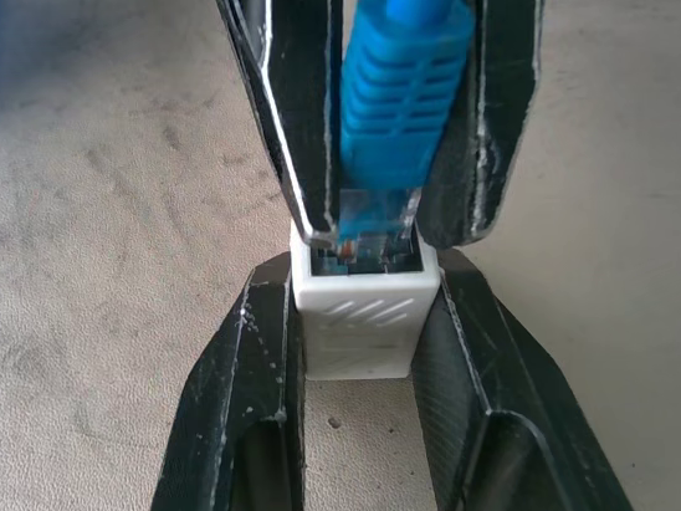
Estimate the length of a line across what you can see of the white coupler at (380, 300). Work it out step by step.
Real size ≈ 2.3 cm
Edges: (295, 300), (431, 300)
Size in pixels = 431 - 295 = 136 px
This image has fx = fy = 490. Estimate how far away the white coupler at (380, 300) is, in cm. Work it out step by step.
Depth = focal length × real size / size in pixels = 490 × 2.3 / 136 = 8.3 cm
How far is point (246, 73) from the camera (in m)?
0.062
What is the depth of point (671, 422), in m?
0.089
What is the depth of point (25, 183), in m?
0.117
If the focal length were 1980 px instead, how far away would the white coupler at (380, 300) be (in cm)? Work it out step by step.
Depth = focal length × real size / size in pixels = 1980 × 2.3 / 136 = 33.5 cm
